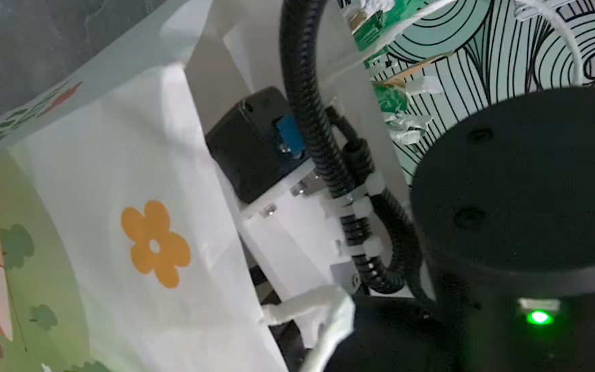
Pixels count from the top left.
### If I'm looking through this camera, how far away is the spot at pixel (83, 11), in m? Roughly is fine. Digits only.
0.41

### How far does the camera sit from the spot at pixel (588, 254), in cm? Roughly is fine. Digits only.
9

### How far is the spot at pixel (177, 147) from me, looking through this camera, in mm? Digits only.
107

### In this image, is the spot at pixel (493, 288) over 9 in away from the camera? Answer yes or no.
no

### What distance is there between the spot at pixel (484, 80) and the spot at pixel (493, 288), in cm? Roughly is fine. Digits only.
63

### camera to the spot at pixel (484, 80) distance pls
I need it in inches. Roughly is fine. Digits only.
27

